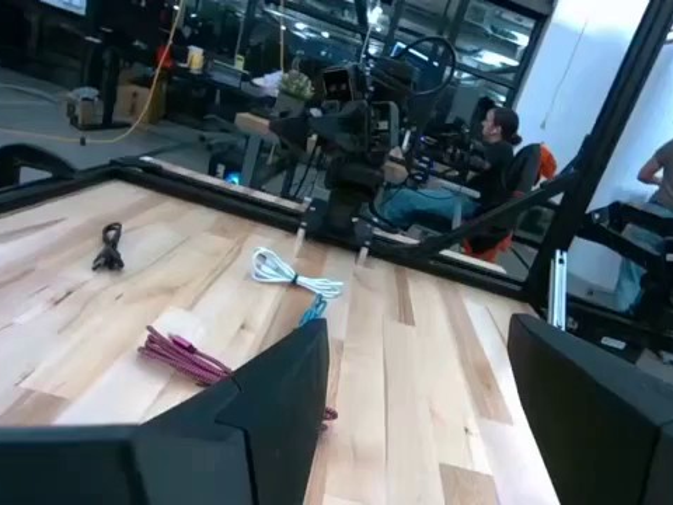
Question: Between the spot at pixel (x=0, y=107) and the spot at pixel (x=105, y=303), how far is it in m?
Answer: roughly 4.75 m

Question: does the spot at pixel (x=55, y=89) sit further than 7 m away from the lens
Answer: no

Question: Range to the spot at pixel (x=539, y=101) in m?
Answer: roughly 4.48 m

